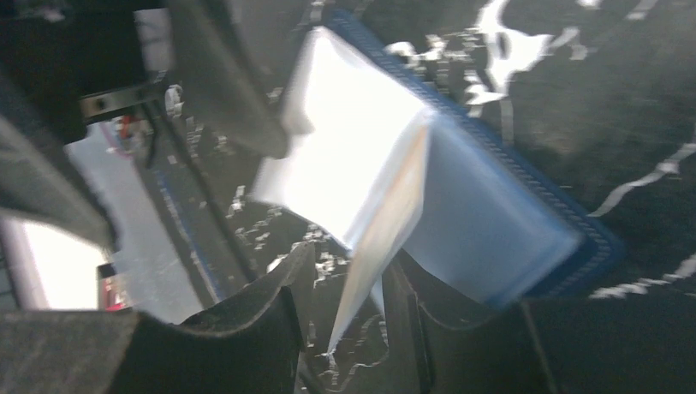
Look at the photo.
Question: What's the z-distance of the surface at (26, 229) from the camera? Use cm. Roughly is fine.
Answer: 204 centimeters

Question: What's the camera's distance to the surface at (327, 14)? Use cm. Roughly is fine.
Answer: 19 centimeters

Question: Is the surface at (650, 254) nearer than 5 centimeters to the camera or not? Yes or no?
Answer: No

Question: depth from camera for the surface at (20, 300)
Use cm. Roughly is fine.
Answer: 186 centimeters

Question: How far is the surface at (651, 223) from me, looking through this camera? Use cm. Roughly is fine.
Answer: 11 centimeters

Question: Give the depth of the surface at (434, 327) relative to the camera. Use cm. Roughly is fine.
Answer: 6 centimeters

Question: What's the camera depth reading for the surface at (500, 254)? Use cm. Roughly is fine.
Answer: 14 centimeters

